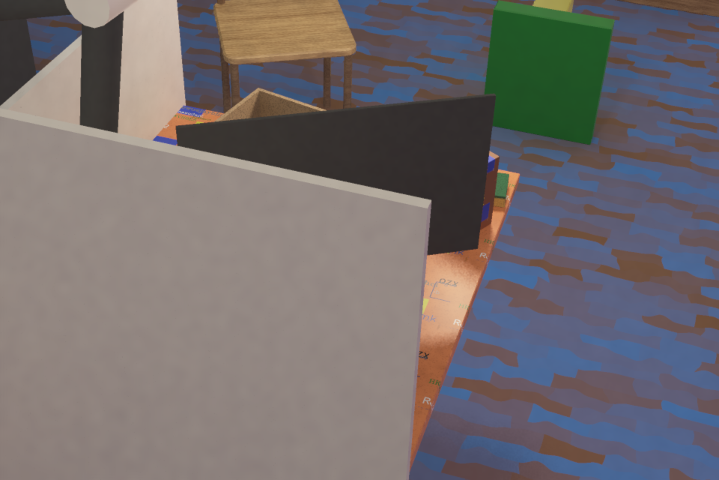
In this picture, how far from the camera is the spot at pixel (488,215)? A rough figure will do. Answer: 2.4 meters
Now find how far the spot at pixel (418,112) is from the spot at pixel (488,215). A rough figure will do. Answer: 0.5 meters
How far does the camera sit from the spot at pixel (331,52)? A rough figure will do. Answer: 3.6 meters
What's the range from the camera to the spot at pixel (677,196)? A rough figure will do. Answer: 3.8 meters
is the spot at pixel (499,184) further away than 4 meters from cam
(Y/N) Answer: N
